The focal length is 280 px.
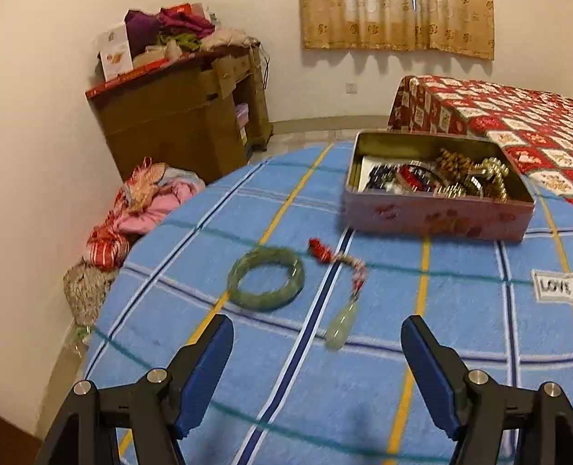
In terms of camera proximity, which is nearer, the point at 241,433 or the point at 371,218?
the point at 241,433

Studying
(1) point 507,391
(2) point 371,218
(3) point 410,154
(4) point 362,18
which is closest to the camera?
(1) point 507,391

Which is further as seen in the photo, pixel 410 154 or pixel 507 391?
pixel 410 154

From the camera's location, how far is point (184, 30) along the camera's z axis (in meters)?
1.122

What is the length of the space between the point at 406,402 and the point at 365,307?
0.082 meters

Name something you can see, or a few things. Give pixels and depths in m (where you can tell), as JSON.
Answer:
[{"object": "corded pendant", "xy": [341, 327], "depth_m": 0.196}, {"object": "green jade bangle", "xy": [266, 278]}, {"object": "pink tin", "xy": [437, 216], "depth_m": 0.237}, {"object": "blue plaid towel", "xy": [370, 398], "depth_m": 0.149}]

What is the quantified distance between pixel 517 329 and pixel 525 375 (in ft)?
0.132

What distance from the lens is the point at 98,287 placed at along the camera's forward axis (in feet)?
2.920

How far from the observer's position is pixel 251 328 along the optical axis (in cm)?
20.7

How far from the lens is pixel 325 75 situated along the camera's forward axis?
1909 millimetres

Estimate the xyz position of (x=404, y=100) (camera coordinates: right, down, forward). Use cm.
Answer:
(54.9, -64.3, 116.4)

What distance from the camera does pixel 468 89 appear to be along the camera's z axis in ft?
2.686

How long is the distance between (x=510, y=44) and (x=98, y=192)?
297.1 cm

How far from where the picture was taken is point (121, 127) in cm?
107.9

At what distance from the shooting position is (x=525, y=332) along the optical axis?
5.88 inches

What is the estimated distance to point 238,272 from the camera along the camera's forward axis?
24.4 centimetres

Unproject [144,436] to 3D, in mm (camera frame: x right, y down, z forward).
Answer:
(-36, 47, 48)

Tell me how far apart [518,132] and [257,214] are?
625mm
